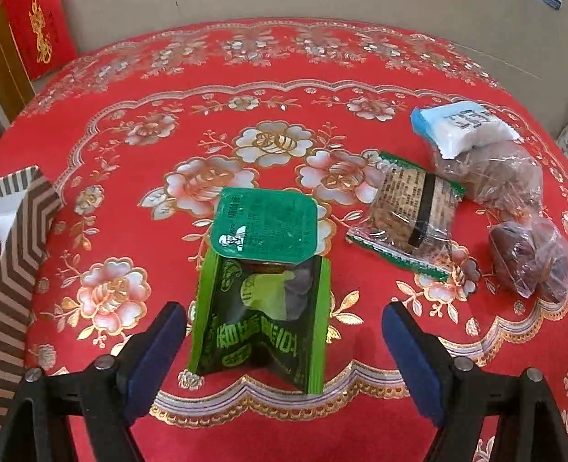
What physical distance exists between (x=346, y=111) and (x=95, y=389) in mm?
254

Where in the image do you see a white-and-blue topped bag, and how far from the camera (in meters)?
(467,128), 0.132 meters

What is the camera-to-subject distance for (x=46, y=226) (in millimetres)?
144

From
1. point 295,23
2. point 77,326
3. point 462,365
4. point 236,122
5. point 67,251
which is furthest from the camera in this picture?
point 295,23

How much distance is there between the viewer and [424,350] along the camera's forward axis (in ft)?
0.249

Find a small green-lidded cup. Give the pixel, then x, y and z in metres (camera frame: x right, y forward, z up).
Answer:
(266, 224), at (-0.009, 0.139, 0.003)

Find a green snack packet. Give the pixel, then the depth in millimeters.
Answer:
(261, 318), 101 millimeters

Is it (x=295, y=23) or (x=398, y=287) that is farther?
(x=295, y=23)

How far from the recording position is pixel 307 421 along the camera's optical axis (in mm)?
103

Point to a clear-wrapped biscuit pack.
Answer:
[416, 215]

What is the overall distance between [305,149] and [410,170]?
0.076 metres

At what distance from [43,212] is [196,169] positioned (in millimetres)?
117

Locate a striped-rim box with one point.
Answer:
[13, 258]

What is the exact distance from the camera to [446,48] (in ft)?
1.340

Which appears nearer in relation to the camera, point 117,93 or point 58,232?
point 58,232

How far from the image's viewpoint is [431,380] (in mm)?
65

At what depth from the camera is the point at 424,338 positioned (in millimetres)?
81

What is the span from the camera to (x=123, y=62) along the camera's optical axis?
314 mm

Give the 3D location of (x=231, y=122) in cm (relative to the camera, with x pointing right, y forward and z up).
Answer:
(-4.2, 21.3, 8.8)

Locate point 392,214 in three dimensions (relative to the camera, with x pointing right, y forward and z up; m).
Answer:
(0.058, 0.141, 0.009)

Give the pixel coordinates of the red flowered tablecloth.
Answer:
(241, 446)

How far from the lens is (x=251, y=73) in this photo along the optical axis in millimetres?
267

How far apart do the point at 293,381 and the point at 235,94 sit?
240mm
